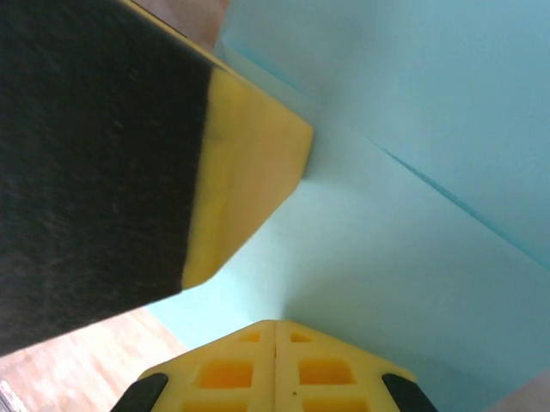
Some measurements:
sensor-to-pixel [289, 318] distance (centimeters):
9.4
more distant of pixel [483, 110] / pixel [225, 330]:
pixel [225, 330]
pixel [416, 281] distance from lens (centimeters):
7.4
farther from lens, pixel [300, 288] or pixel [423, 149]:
pixel [300, 288]
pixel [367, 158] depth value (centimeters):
7.4
